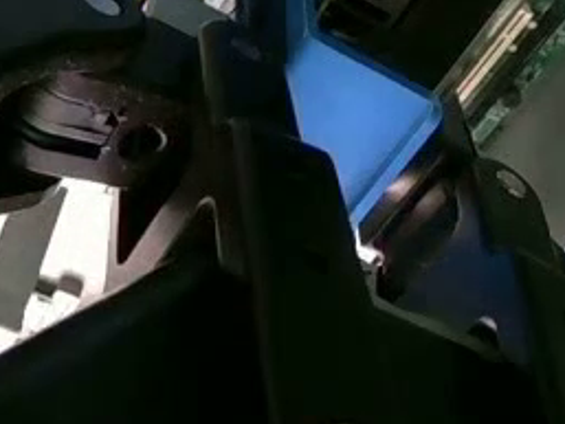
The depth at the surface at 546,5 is 48.1 centimetres.
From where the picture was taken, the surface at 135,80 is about 10.6 centimetres away.
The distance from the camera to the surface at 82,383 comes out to 7.1 centimetres.
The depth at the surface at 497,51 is 48.6 centimetres.
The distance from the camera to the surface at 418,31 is 13.7 centimetres.
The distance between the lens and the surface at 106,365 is 7.4 centimetres.
